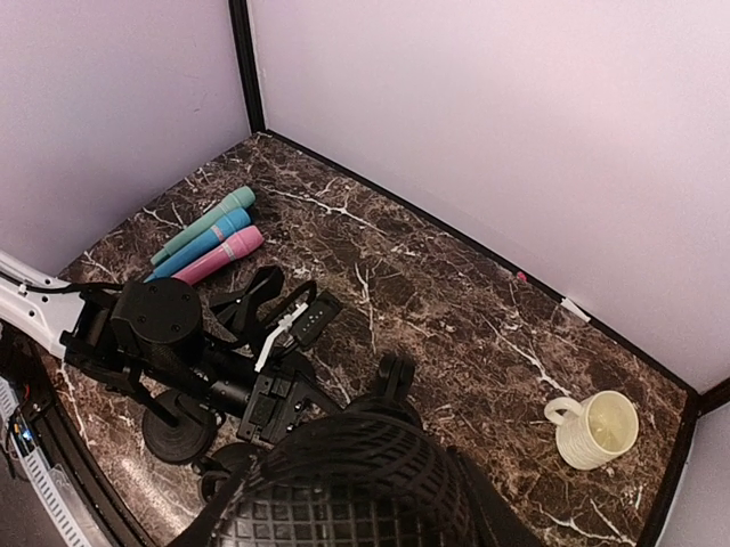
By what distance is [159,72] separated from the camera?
664 mm

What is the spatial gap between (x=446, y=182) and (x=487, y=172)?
0.093 meters

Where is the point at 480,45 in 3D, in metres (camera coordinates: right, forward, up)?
(0.176, 0.463, 0.321)

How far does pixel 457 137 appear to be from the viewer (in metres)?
0.598

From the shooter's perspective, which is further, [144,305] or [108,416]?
[108,416]

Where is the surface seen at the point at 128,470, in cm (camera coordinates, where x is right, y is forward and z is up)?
(-32.2, 44.5, -27.9)

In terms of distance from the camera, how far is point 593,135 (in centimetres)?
43.5

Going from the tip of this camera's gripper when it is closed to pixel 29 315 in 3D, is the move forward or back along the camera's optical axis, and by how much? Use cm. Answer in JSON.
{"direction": "forward", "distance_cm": 16.5}

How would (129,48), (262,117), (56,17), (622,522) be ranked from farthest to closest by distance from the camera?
(262,117) → (129,48) → (56,17) → (622,522)

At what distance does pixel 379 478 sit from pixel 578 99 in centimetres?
52.6

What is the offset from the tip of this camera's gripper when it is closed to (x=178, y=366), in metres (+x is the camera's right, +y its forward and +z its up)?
(-0.141, 0.191, -0.021)

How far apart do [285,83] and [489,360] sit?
702 millimetres

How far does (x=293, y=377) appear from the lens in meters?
0.323

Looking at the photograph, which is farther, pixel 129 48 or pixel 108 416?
pixel 129 48

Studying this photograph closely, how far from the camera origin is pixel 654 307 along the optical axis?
0.511 m

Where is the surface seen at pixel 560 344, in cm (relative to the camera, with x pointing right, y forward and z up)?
(33.8, 57.5, -11.5)

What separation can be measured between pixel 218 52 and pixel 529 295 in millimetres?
821

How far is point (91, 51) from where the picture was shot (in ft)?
1.709

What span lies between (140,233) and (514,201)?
71.0cm

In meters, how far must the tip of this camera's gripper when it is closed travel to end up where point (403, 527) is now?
0.034

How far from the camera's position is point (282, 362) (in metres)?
0.334

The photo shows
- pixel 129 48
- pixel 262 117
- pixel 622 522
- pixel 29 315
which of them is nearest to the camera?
pixel 29 315

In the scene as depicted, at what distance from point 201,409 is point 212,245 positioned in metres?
0.292

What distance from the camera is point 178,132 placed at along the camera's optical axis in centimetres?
79.2

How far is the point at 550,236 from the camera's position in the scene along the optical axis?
0.592 metres

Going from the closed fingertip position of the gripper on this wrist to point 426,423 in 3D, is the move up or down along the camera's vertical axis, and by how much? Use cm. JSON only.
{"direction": "down", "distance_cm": 15.4}

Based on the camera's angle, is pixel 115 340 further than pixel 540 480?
No
